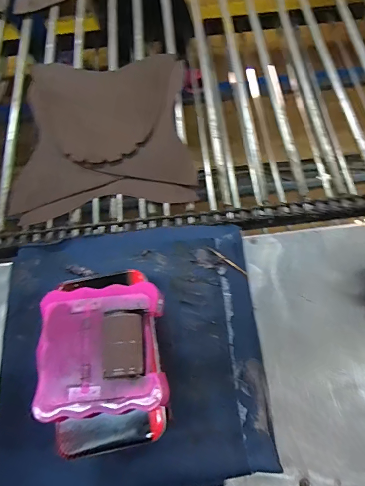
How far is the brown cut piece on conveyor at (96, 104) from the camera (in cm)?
61.3
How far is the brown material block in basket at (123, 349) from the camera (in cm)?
31.6
